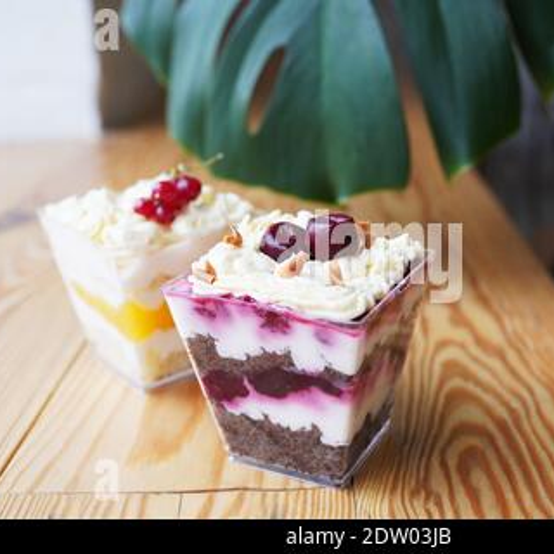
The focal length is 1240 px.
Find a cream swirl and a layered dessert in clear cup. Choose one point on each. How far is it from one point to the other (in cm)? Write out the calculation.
Cream swirl: at (312, 274), depth ≈ 40.6 cm
Layered dessert in clear cup: at (302, 340), depth ≈ 39.6 cm
Offset across the image ≈ 2.1 cm
Depth offset = 40.6 - 39.6 = 1.0 cm
Straight-line distance = sqrt(offset across the image^2 + depth offset^2) = sqrt(2.1^2 + 1.0^2) = 2.3 cm
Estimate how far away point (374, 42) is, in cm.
52.9
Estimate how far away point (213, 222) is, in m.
0.471
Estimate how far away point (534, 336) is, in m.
0.530
